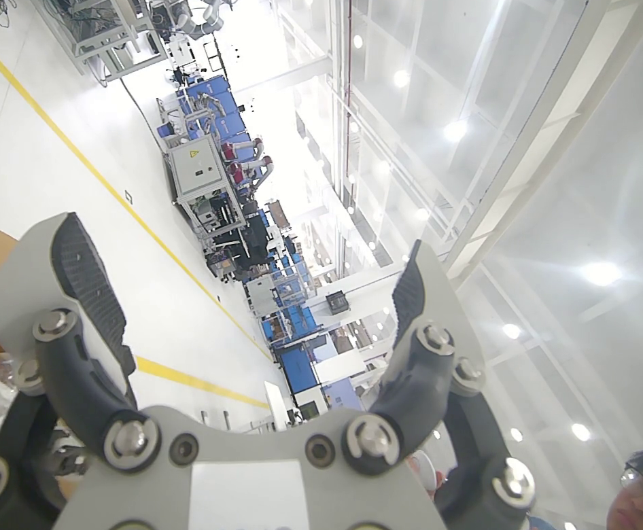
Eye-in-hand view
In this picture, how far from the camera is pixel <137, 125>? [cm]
Approx. 397.1 cm
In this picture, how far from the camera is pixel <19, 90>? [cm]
Approx. 156.6 cm
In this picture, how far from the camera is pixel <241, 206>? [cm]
Approx. 517.0 cm
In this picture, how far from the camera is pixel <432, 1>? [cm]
Approx. 595.5 cm
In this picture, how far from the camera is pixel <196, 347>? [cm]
Approx. 345.7 cm
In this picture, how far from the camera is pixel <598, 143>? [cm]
Approx. 571.9 cm
